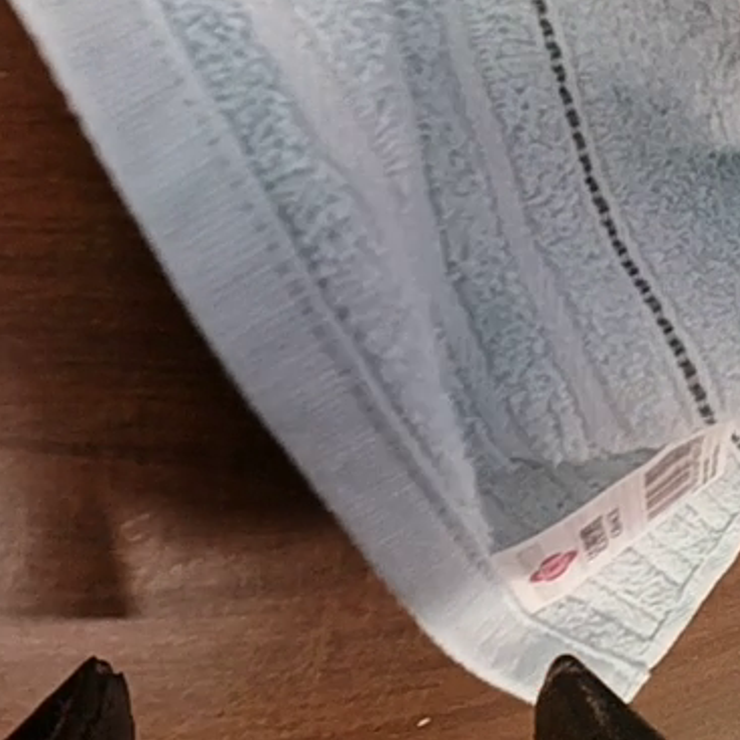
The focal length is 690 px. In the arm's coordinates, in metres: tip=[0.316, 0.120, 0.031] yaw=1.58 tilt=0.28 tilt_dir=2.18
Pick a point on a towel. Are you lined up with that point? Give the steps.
Towel: pixel (388, 166)
Where the gripper would land: (300, 609)
Error right in the image ≈ 0.012 m
Error up in the image ≈ 0.075 m
Image right, in the arm's axes = (cos(yaw), sin(yaw)) = (cos(1.58), sin(1.58)) = (-0.009, 1.000)
Image up, in the arm's axes = (-sin(yaw), cos(yaw)) = (-1.000, -0.009)
Move = error right × image right + error up × image up = 0.012 × (-0.009, 1.000) + 0.075 × (-1.000, -0.009) = (-0.075, 0.011) m
New position = tip + move = (0.316, 0.120) + (-0.075, 0.011) = (0.241, 0.131) m
Length of the move = √((-0.075)² + 0.011²) = 0.076 m
Lined up (within 0.02 m)? 0.076 ≥ 0.02, so no
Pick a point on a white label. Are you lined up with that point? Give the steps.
White label: pixel (694, 466)
Where the gripper would land: (300, 609)
Error right in the image ≈ 0.080 m
Error up in the image ≈ 0.018 m
Image right, in the arm's axes = (cos(yaw), sin(yaw)) = (cos(1.58), sin(1.58)) = (-0.009, 1.000)
Image up, in the arm's axes = (-sin(yaw), cos(yaw)) = (-1.000, -0.009)
Move = error right × image right + error up × image up = 0.080 × (-0.009, 1.000) + 0.018 × (-1.000, -0.009) = (-0.019, 0.080) m
New position = tip + move = (0.316, 0.120) + (-0.019, 0.080) = (0.297, 0.200) m
Length of the move = √((-0.019)² + 0.080²) = 0.082 m
Lined up (within 0.02 m)? 0.082 ≥ 0.02, so no
